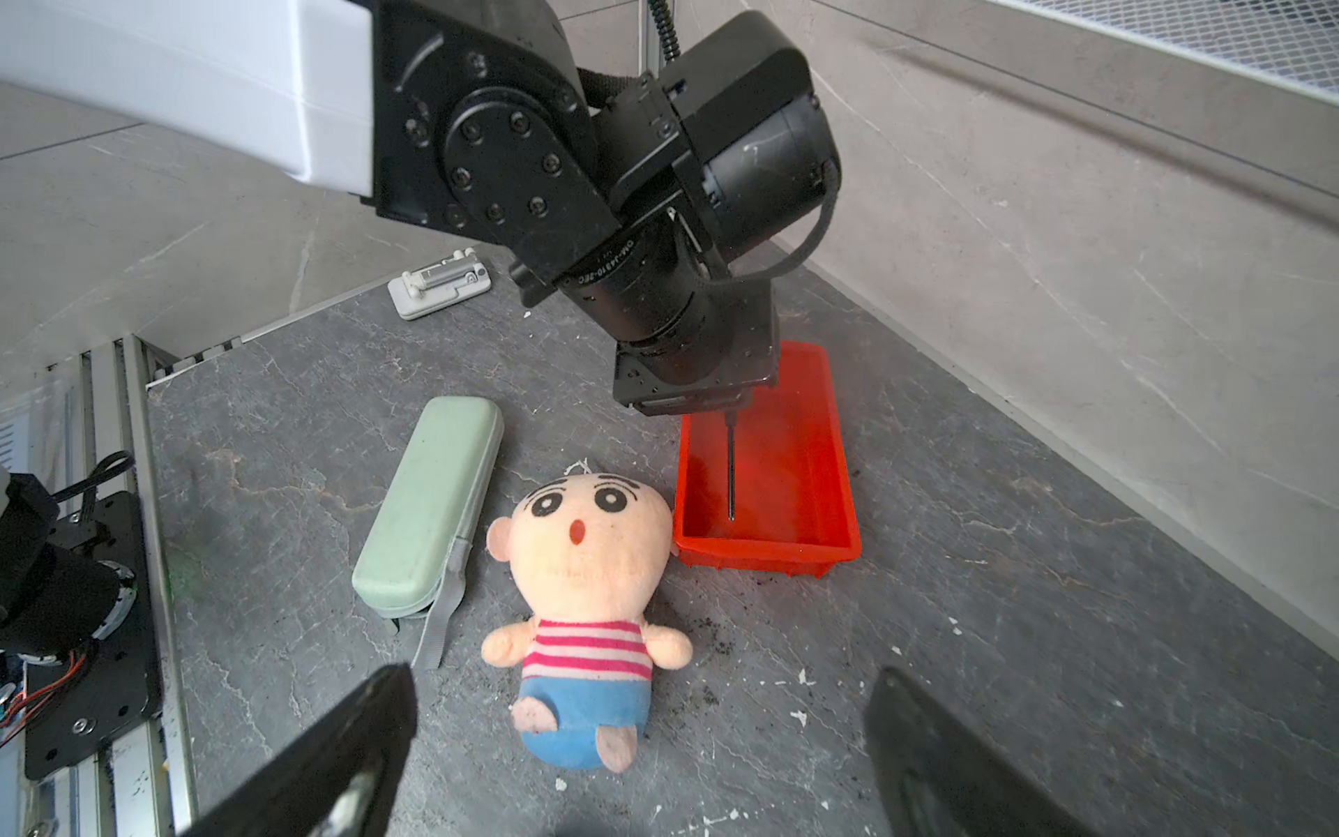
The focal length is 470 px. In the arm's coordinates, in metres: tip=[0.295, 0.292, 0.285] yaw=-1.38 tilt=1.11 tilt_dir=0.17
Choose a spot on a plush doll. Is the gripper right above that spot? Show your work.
Plush doll: at (583, 538)
Where the gripper would land: (629, 754)
Offset right in the picture ≈ -0.031 m
Offset up in the picture ≈ 0.108 m
Picture right, in the arm's axes = (cos(yaw), sin(yaw)) = (cos(-1.38), sin(-1.38)) = (0.190, -0.982)
Picture up, in the arm's axes = (-sin(yaw), cos(yaw)) = (0.982, 0.190)
Move = offset right · picture right + offset up · picture up = -0.031 · (0.190, -0.982) + 0.108 · (0.982, 0.190) = (0.100, 0.051) m
New position = tip + move = (0.295, 0.292) + (0.100, 0.051) = (0.395, 0.343) m
Length of the move = √(0.100² + 0.051²) = 0.112 m
Lined up (within 0.02 m)? 0.112 ≥ 0.02, so no
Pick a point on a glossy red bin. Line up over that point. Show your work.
Glossy red bin: at (802, 460)
Where the gripper would land: (629, 754)
Offset right in the picture ≈ 0.159 m
Offset up in the picture ≈ 0.211 m
Picture right, in the arm's axes = (cos(yaw), sin(yaw)) = (cos(-1.38), sin(-1.38)) = (0.190, -0.982)
Picture up, in the arm's axes = (-sin(yaw), cos(yaw)) = (0.982, 0.190)
Move = offset right · picture right + offset up · picture up = 0.159 · (0.190, -0.982) + 0.211 · (0.982, 0.190) = (0.237, -0.116) m
New position = tip + move = (0.295, 0.292) + (0.237, -0.116) = (0.532, 0.176) m
Length of the move = √(0.237² + (-0.116)²) = 0.264 m
Lined up before moving (within 0.02 m)? 0.264 ≥ 0.02, so no
